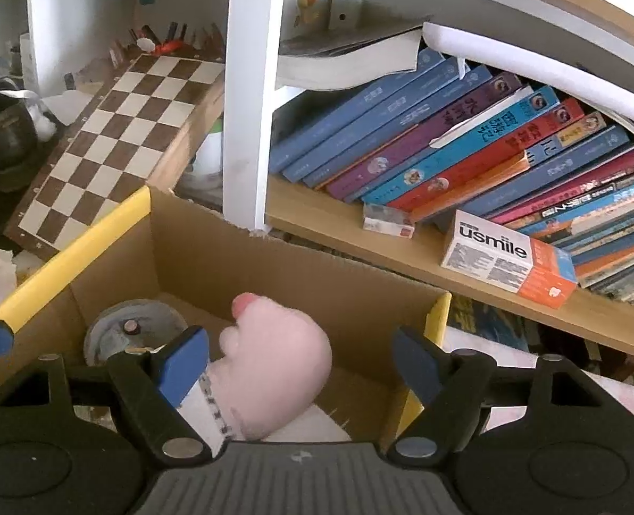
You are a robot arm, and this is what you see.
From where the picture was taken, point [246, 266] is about 289 mm away.
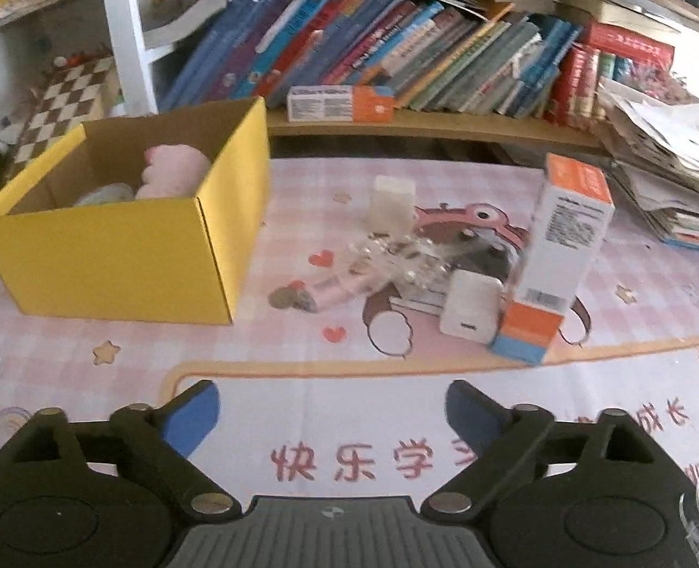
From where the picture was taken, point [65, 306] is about 304 mm away.
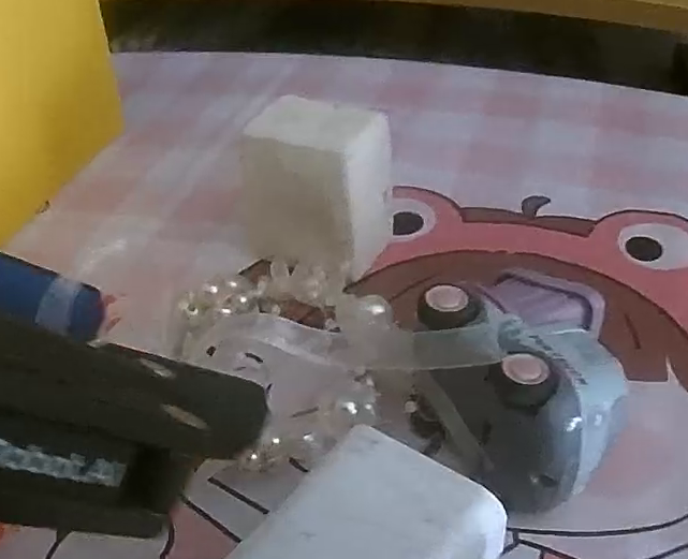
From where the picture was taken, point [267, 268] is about 279 mm away.
